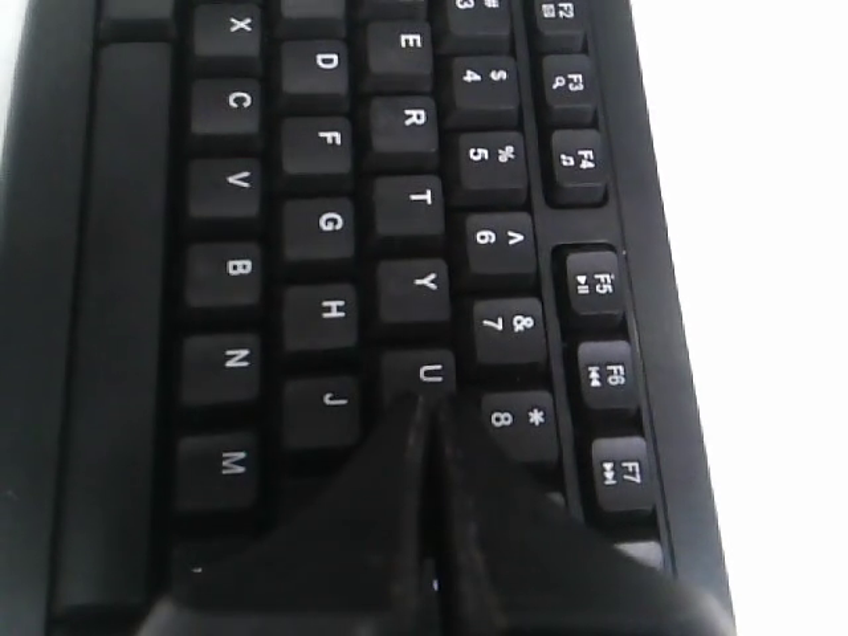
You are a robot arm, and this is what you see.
The estimated width of the space bar is 0.6 in.
From one end to the other, the space bar is roughly 4.5 in.
